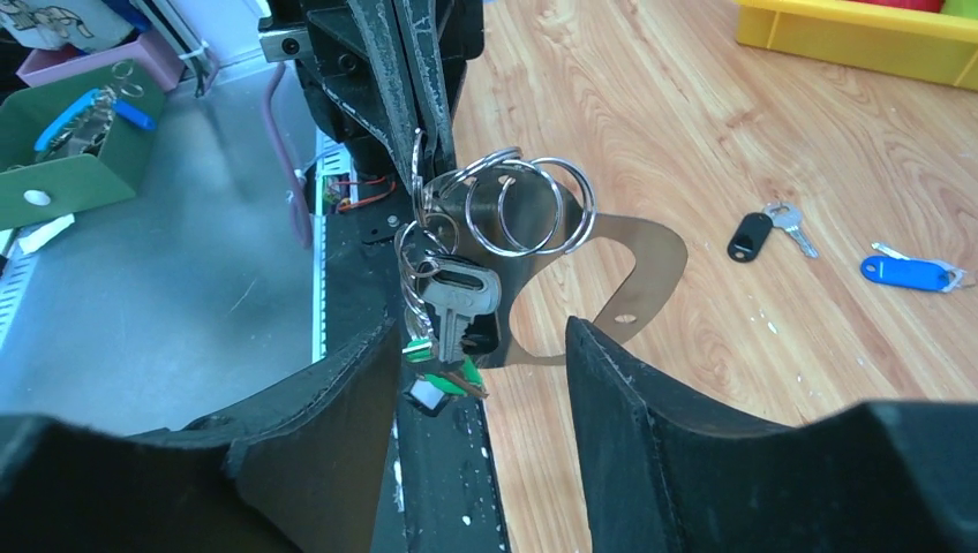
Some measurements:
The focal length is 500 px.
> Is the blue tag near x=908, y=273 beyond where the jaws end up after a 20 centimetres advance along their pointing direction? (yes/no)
no
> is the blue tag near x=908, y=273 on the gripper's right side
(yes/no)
yes
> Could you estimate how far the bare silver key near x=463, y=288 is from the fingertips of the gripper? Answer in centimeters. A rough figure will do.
2 centimetres
